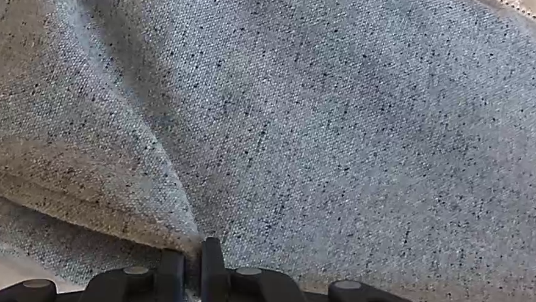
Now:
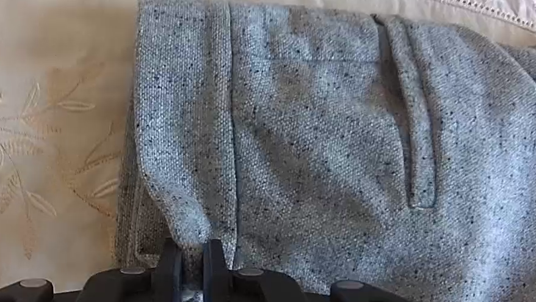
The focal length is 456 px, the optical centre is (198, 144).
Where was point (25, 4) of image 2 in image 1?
out of view
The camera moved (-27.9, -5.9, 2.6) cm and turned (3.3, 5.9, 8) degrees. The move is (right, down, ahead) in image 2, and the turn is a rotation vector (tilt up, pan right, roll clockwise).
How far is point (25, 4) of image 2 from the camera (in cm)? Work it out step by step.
In image 1: out of view, so can't triangulate
Estimated depth ≈ 22.2 cm
